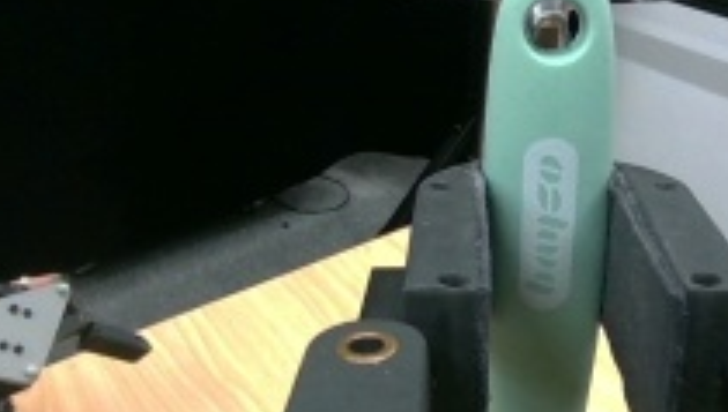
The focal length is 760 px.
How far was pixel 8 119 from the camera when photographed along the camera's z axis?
145.2cm

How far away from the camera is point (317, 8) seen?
5.583 ft

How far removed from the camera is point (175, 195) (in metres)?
1.72

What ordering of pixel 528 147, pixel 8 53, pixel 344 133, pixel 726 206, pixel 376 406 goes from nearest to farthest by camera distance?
pixel 376 406 → pixel 528 147 → pixel 8 53 → pixel 726 206 → pixel 344 133

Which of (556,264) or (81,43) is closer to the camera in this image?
(556,264)

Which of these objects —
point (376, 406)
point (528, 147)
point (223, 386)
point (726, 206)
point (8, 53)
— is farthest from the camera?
point (726, 206)

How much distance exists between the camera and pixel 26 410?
59.1 cm

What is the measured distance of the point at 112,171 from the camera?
161.2cm

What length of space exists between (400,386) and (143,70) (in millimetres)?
1568

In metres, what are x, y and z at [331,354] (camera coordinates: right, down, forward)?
(-0.003, 0.013, 0.070)

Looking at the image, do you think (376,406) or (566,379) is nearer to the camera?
(376,406)

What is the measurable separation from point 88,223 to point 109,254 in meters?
0.09

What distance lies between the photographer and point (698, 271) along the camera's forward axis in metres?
0.07

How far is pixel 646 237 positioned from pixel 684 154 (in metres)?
1.71

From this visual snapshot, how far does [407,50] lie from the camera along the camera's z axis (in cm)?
189.8

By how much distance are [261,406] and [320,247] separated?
1169mm

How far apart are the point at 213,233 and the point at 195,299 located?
24.1 centimetres

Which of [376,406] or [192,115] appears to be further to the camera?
[192,115]

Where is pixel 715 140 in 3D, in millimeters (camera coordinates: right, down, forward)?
(771, -144, 1555)

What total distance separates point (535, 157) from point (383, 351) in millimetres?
36

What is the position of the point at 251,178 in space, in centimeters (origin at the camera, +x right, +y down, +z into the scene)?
(-25.2, -6.6, 181.2)

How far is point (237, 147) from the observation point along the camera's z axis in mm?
1747

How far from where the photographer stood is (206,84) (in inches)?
64.37
